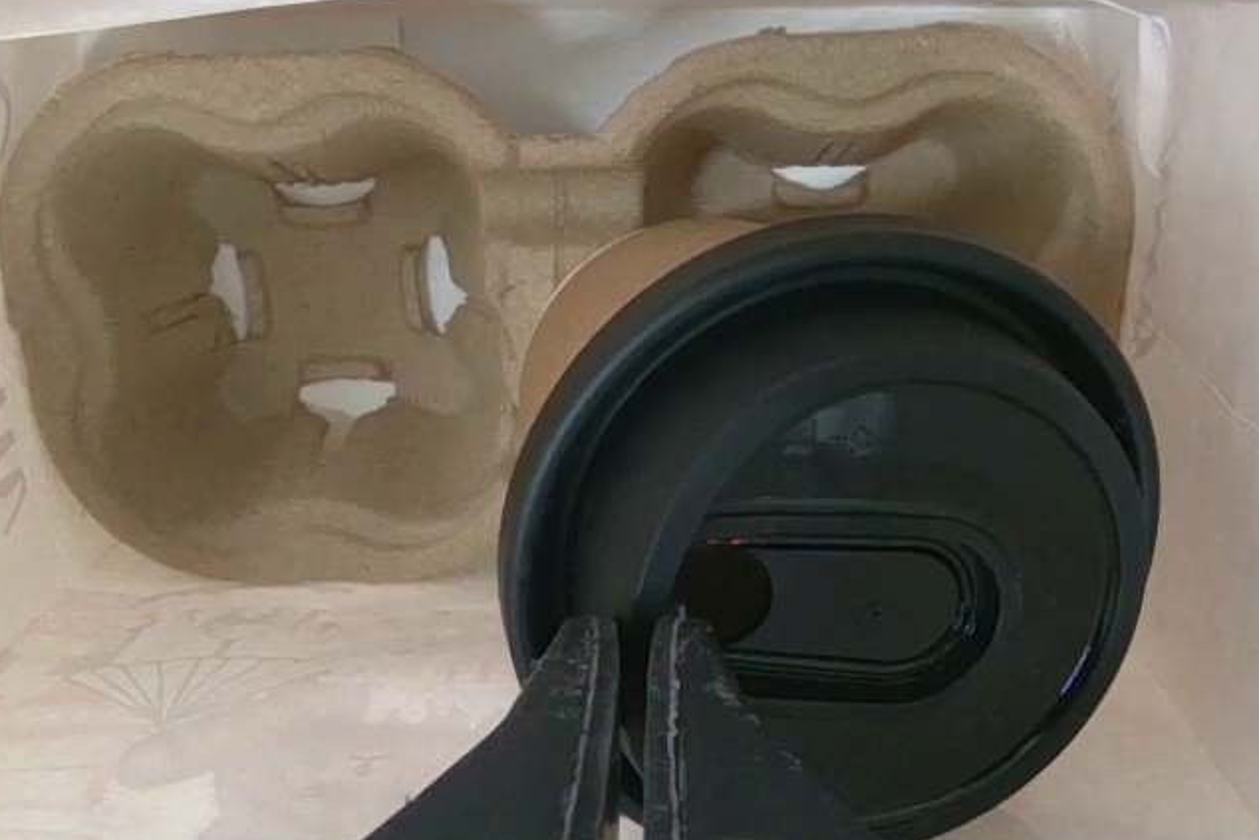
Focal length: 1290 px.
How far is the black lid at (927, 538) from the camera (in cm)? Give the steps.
True span ≈ 7.6 cm
Opposite edges: (567, 373), (1132, 632)
Span in the image = √((1132 - 567)² + (632 - 373)²) = 622 px
Depth = focal length × true span / span in the image = 1290 × 7.6 / 622 = 15.8 cm
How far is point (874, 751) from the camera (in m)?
0.16
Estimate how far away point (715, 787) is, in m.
0.09
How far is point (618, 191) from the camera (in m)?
0.28
